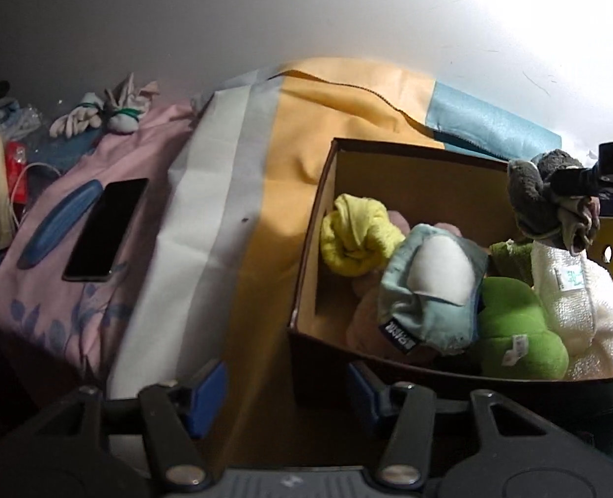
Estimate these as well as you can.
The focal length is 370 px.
more remote of the spot at <194, 65> and the spot at <198, 1>: spot at <194, 65>
nearest pick (the spot at <509, 359>, the spot at <175, 395>): spot at <175, 395>
the spot at <507, 210> z distance from camera (inches): 13.2
estimated depth of the spot at <484, 195> (inches): 13.0
depth at the spot at <320, 265> (inches): 12.7
est. distance the spot at <194, 65> to the spot at <175, 395> (inches): 24.2
